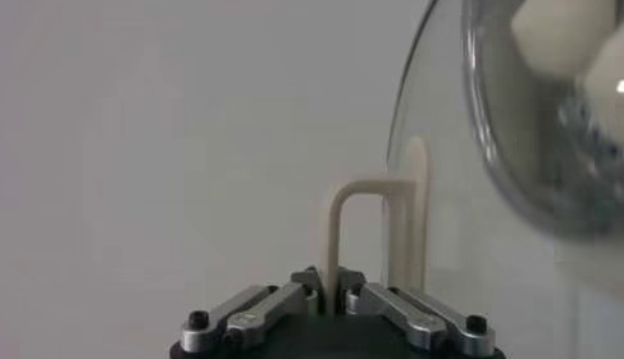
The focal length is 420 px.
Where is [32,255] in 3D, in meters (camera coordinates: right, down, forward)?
(-0.397, 0.108, 0.594)

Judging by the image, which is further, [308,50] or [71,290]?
[71,290]

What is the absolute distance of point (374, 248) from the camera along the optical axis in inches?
22.48

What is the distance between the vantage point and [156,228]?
58.8cm

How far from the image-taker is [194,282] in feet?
1.944

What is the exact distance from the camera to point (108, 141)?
573mm

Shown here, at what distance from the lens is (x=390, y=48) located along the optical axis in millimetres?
547

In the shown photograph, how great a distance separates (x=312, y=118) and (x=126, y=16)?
28.2cm

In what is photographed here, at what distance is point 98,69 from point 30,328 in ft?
1.258

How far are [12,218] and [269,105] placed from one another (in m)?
0.399

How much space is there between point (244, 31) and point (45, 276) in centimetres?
44.5

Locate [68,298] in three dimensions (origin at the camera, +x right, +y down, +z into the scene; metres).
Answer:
(-0.348, 0.169, 0.598)

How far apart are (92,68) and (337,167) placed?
35.6 centimetres

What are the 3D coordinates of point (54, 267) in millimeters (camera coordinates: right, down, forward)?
(-367, 125, 597)

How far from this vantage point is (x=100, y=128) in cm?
57.1

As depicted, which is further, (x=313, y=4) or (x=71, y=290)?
(x=71, y=290)

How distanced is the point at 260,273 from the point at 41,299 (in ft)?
1.050

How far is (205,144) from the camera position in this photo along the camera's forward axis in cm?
57.2

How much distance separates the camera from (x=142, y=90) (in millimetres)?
563

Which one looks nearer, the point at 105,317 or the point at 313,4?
the point at 313,4

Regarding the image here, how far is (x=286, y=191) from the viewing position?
573 millimetres
